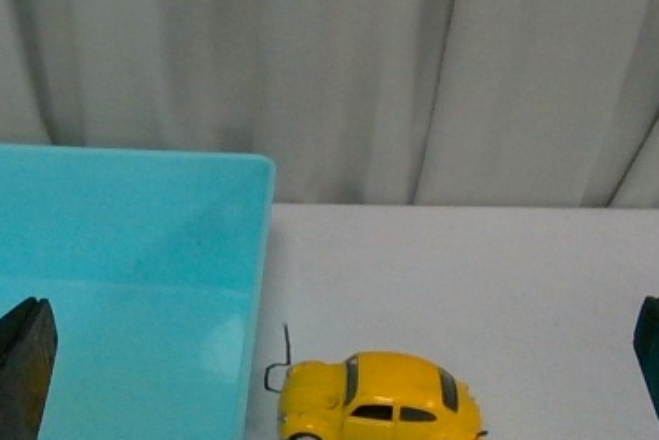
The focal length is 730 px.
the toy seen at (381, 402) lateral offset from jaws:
right: 47 millimetres
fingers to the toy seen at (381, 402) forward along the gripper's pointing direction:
168 millimetres
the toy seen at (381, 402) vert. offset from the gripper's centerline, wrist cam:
down: 215 millimetres
